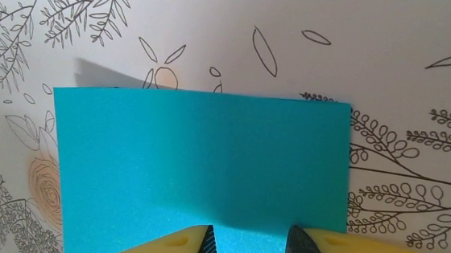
The up/down move of the end effector in its own frame that lines it up with the blue paper at column 158, row 163 is 1.4 cm up.
Aligning the TCP with the blue paper at column 158, row 163 requires a shift to the left.
From where the picture was taken, the blue paper at column 158, row 163 is about 10.4 cm away.
